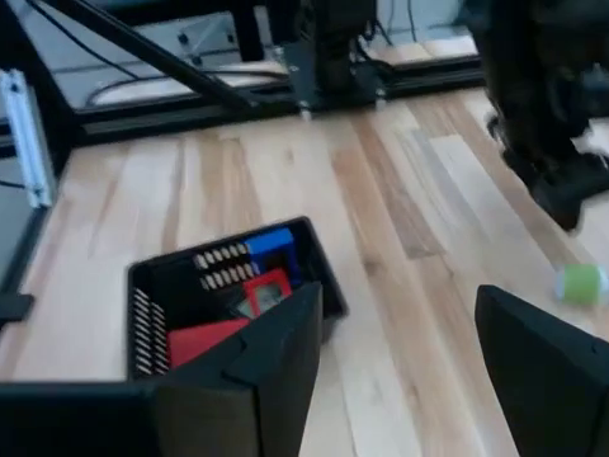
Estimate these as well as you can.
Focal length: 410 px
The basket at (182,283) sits 13.3in from the camera.
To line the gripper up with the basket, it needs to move 6.2in left.
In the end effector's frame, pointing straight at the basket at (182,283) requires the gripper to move down.
